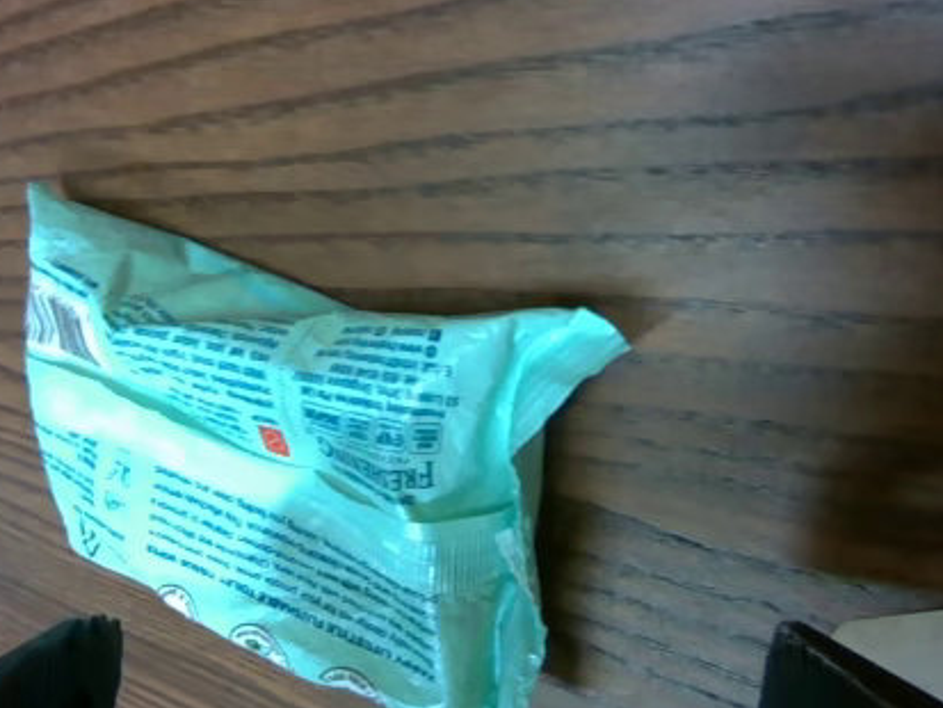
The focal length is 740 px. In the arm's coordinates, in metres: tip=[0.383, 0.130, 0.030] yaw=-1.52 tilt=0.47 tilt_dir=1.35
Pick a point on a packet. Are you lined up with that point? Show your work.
Packet: at (291, 437)
Where the gripper would land: (472, 610)
Error right in the image ~ -0.029 m
Error up in the image ~ 0.021 m
Image right, in the arm's axes = (cos(yaw), sin(yaw)) = (cos(-1.52), sin(-1.52)) = (0.051, -0.999)
Image up, in the arm's axes = (-sin(yaw), cos(yaw)) = (0.999, 0.051)
Move = error right * image right + error up * image up = -0.029 * (0.051, -0.999) + 0.021 * (0.999, 0.051) = (0.019, 0.030) m
New position = tip + move = (0.383, 0.130) + (0.019, 0.030) = (0.402, 0.160) m
Distance to move = sqrt(0.019**2 + 0.030**2) = 0.036 m
Lined up (within 0.02 m)? 0.036 >= 0.02, so no
